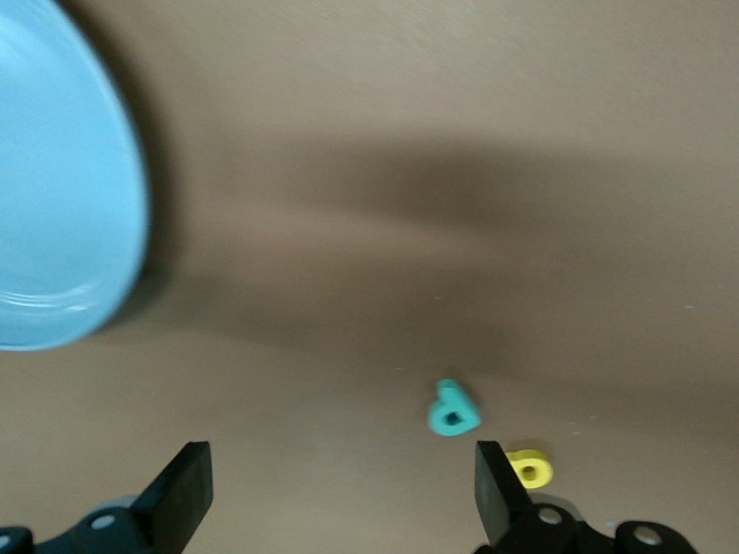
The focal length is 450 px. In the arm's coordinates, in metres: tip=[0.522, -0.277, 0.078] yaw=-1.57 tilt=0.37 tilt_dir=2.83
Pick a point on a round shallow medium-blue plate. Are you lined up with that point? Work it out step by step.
Round shallow medium-blue plate: pixel (73, 179)
Where the gripper would land: (371, 331)
Error right in the image ~ -0.143 m
Error up in the image ~ 0.082 m
Image right, in the arm's axes = (cos(yaw), sin(yaw)) = (cos(-1.57), sin(-1.57)) = (0.001, -1.000)
Image up, in the arm's axes = (-sin(yaw), cos(yaw)) = (1.000, 0.001)
Move = error right * image right + error up * image up = -0.143 * (0.001, -1.000) + 0.082 * (1.000, 0.001) = (0.082, 0.143) m
Target = tip + move = (0.522, -0.277) + (0.082, 0.143) = (0.604, -0.134) m
Length of the move = sqrt(0.082**2 + 0.143**2) = 0.165 m
Lined up (within 0.02 m)? 0.165 >= 0.02, so no
